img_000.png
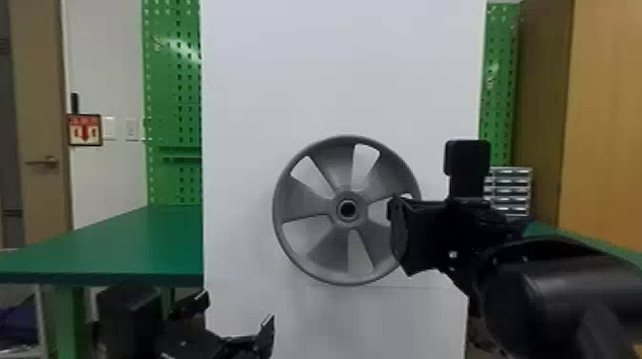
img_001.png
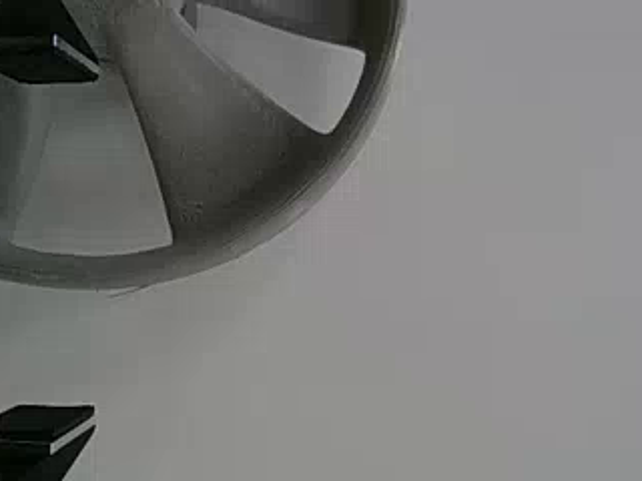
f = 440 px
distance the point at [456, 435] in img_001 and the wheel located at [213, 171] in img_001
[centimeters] 23.8 cm
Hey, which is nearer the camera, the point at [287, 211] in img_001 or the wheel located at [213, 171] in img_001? the point at [287, 211] in img_001
